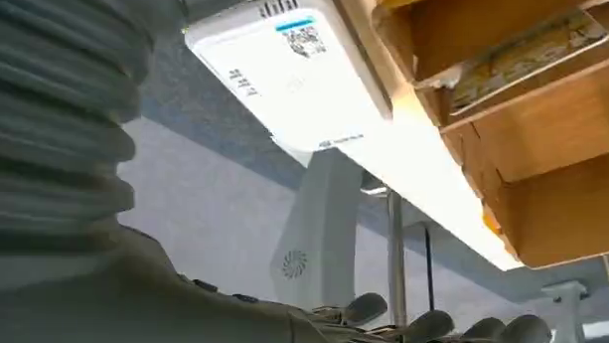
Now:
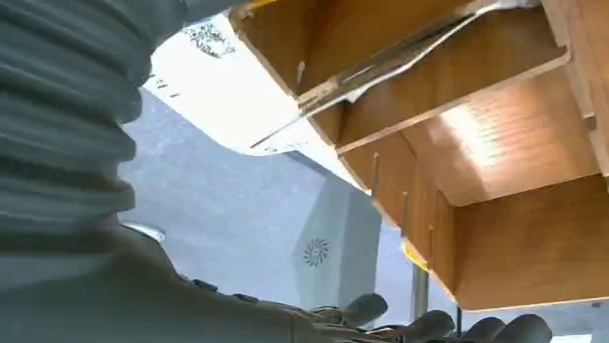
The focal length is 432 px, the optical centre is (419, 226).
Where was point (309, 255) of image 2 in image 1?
[287, 267]
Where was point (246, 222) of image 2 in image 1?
[207, 242]
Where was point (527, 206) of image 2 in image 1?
[575, 176]
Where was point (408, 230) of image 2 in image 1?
[487, 199]
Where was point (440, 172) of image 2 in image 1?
[499, 152]
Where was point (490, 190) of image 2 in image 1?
[540, 166]
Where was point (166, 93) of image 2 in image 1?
[244, 92]
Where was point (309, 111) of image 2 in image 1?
[425, 95]
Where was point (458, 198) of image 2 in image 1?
[512, 175]
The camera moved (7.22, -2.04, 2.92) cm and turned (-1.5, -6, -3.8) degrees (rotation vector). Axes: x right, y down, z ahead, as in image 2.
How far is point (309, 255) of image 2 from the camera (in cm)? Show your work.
In image 1: (287, 267)
Lens distortion: small
With the camera's turn undone = (287, 267) rotated by (1.5, 6, 3.8) degrees = (333, 248)
Parallax in x = 333 - 309 = 24 px
Pixels from centre = 333 - 419 = -86 px
Depth = (focal length * move right - pixels from centre * move ahead) / parallax = (432 * 7.22 - (-86) * 2.92) / 24 = (3119.04 - (-251.12)) / 24 = 3370.16 / 24 = 140.4 cm
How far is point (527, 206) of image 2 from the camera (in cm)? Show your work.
In image 1: (575, 176)
Lens distortion: small
With the camera's turn undone = (575, 176) rotated by (1.5, 6, 3.8) degrees = (632, 174)
Parallax in x = 632 - 527 = 105 px
Pixels from centre = 632 - 419 = 213 px
Depth = (focal length * move right - pixels from centre * move ahead) / parallax = (432 * 7.22 - 213 * 2.92) / 105 = (3119.04 - 621.96) / 105 = 2497.08 / 105 = 23.8 cm
